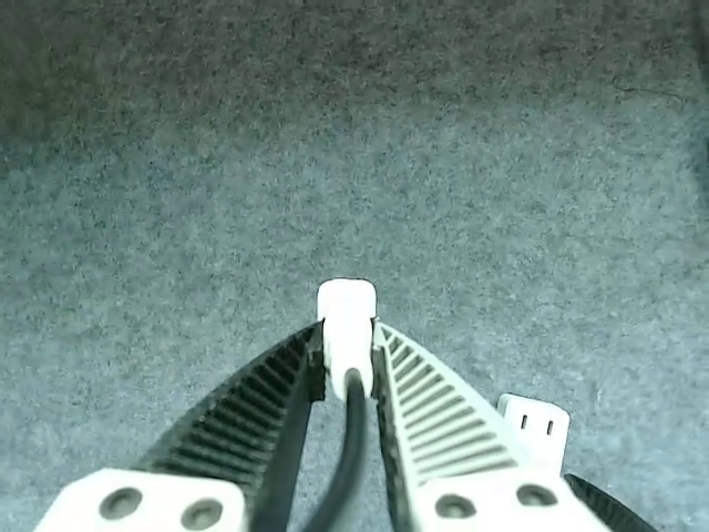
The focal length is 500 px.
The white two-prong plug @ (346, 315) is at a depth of 12.7 centimetres.
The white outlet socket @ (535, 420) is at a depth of 23.2 centimetres.
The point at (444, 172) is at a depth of 27.3 centimetres.
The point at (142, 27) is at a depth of 29.1 centimetres.
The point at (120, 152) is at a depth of 28.1 centimetres.
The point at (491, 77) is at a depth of 28.0 centimetres.
